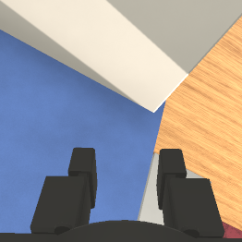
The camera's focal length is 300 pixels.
farther one between the spot at pixel column 32, row 56 and the spot at pixel column 119, row 28 - the spot at pixel column 32, row 56
the spot at pixel column 53, row 153 camera distance - 0.223 meters
the spot at pixel column 152, row 113 depth value - 0.292 meters
depth to the spot at pixel column 65, row 97 - 0.257 meters
the spot at pixel column 78, row 137 z distance from camera - 0.240 meters
viewer distance to the spot at pixel column 229, row 196 - 1.662 meters
straight-line distance the spot at pixel column 53, row 153 to the spot at pixel column 229, row 196 - 1.629 meters
